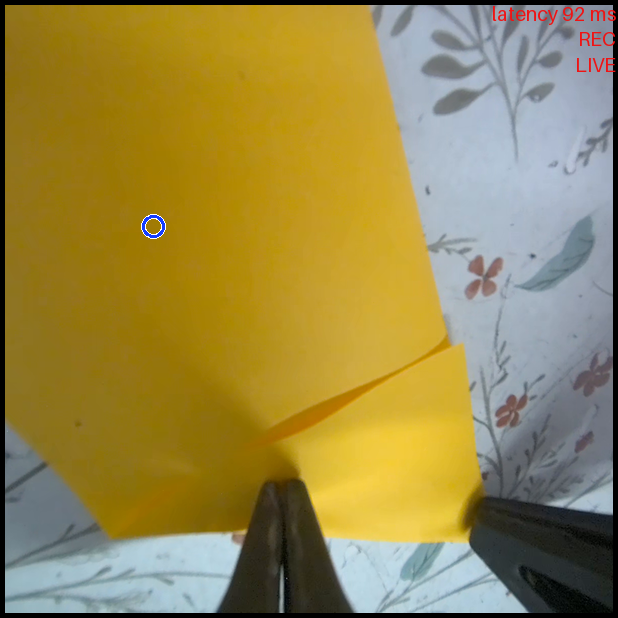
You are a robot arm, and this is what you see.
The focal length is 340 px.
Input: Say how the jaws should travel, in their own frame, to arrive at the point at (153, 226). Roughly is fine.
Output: Left: 25 mm; up: 71 mm; forward: 5 mm.
